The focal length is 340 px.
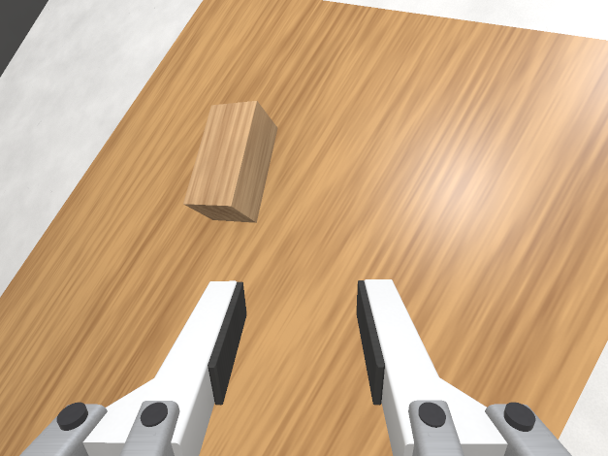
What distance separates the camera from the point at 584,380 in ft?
0.499

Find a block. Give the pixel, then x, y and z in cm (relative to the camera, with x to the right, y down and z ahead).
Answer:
[232,163], at (-4.7, -4.2, 22.3)

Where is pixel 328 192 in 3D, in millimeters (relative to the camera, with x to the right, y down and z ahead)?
(16, -24, 228)

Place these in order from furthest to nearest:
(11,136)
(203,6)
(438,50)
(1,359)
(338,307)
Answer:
(11,136), (203,6), (1,359), (438,50), (338,307)

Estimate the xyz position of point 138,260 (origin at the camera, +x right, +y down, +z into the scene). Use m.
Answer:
(-0.132, 0.026, 0.272)

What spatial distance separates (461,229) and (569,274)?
0.053 meters

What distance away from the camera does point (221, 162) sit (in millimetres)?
226

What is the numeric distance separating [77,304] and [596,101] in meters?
0.382

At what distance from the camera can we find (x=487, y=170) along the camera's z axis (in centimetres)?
19.5

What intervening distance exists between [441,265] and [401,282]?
0.077 ft

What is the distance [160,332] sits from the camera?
243 mm

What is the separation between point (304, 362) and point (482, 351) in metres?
0.095

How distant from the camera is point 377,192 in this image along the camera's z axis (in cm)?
21.5

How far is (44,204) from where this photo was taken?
0.346 meters

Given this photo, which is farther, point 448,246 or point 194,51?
point 194,51

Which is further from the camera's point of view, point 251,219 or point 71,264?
point 71,264

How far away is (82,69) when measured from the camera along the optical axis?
401 mm

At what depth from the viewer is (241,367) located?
212 millimetres
